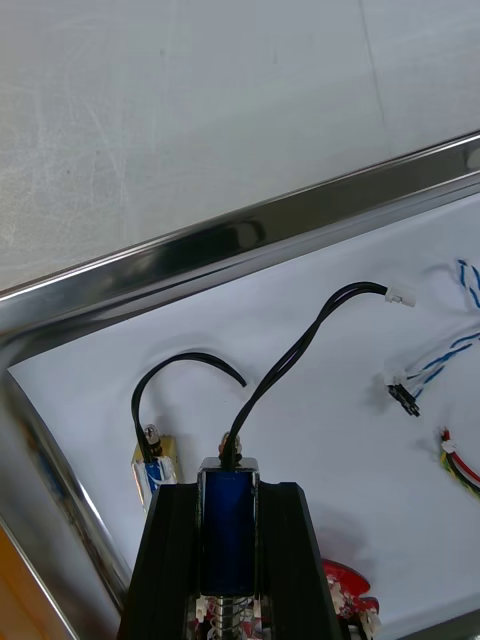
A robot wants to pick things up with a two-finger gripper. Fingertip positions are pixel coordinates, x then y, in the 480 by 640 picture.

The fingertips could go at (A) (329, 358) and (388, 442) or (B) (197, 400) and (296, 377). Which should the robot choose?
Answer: B

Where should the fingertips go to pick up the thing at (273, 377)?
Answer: [[245, 354], [263, 417]]

